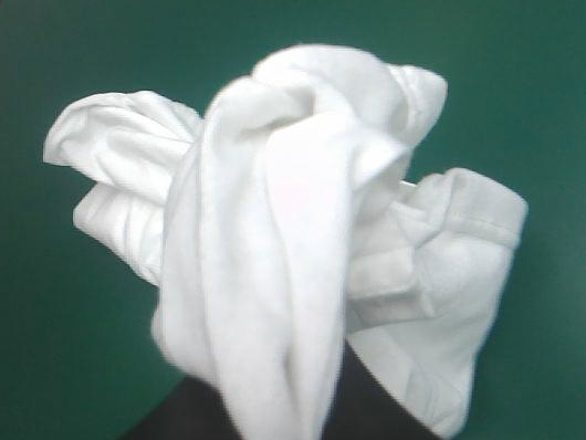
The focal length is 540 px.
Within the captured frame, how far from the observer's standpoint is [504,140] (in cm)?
29.9

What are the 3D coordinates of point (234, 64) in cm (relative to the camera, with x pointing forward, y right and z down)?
(42.6, -4.6, -12.3)

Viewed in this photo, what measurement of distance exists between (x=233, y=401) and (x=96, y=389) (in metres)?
0.360

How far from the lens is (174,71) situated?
464mm

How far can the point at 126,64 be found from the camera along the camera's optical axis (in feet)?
1.658

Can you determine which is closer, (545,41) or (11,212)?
(545,41)

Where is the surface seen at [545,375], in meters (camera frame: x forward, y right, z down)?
(0.259, 0.115, 0.070)

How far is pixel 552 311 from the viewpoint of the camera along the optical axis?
265 mm

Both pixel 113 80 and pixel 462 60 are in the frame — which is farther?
pixel 113 80

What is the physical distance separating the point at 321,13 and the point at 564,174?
0.207 meters

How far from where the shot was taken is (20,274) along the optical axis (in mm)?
493

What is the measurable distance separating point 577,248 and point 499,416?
3.42 inches

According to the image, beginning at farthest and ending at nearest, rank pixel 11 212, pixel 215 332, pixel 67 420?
pixel 11 212 → pixel 67 420 → pixel 215 332

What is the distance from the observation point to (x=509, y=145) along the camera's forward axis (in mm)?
297

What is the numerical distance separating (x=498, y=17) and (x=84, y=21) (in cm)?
42.6

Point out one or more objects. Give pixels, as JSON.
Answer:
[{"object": "T-shirt", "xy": [285, 243]}]

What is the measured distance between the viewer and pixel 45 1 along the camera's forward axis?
0.620 m

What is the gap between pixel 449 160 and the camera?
31.1 centimetres
